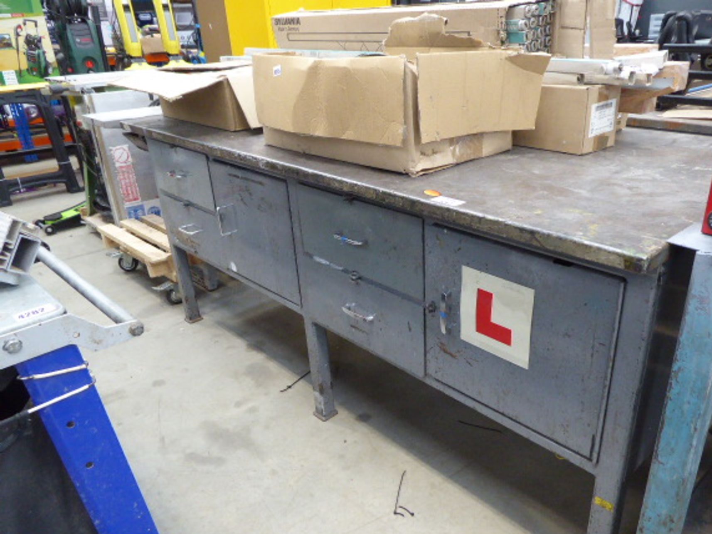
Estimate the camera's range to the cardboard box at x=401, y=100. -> 1.811 meters
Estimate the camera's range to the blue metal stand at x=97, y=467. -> 1.485 meters
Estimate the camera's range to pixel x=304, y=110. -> 2.060 meters
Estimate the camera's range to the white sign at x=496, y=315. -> 1.741 meters
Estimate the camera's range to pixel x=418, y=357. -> 2.016 meters
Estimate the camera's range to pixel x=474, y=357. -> 1.847 meters
